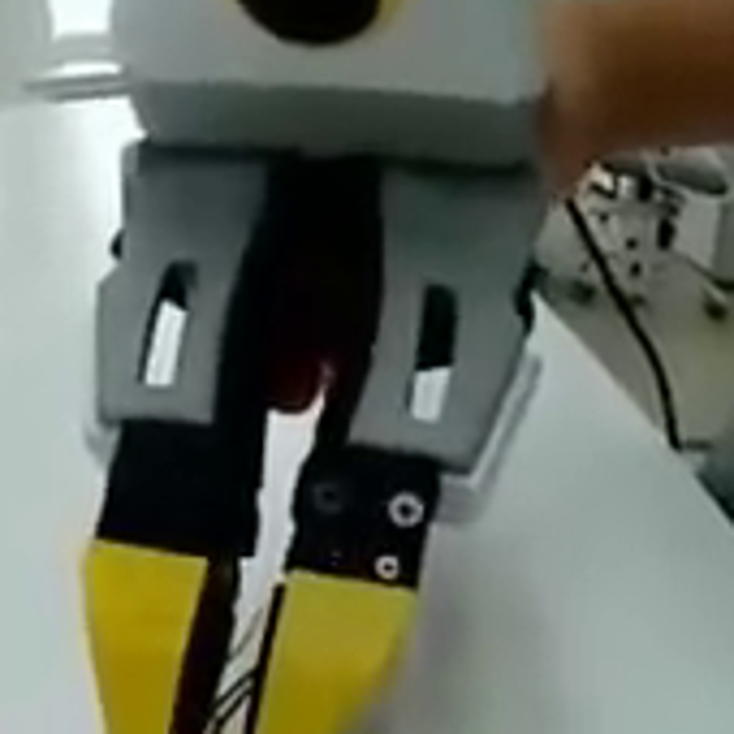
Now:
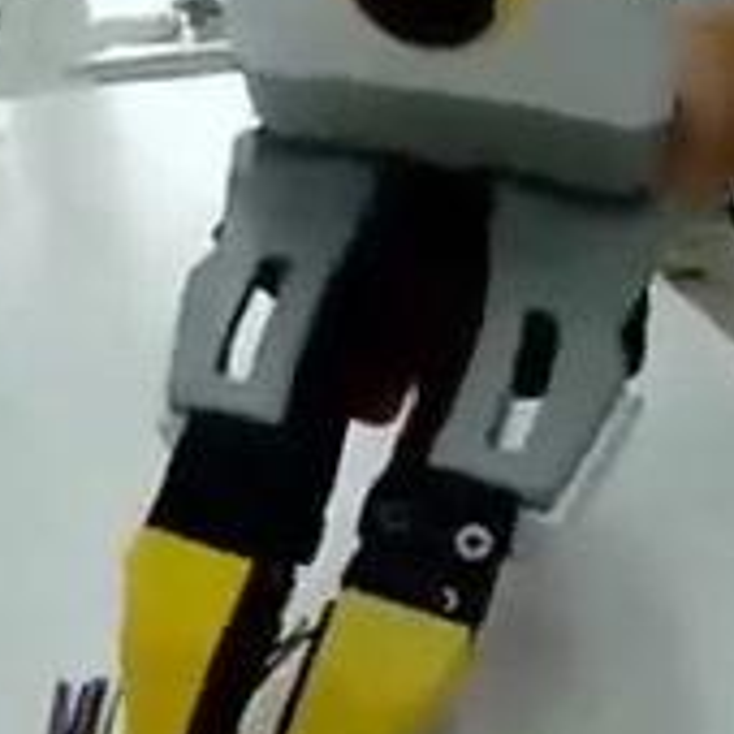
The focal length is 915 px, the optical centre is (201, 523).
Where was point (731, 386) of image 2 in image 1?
[588, 390]
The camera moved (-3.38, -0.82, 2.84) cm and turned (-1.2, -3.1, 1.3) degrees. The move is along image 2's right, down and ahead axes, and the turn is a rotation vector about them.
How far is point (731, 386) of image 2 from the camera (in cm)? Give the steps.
In image 1: (588, 390)
Lens distortion: too large to triangulate
Depth by eye ≈ 31.5 cm
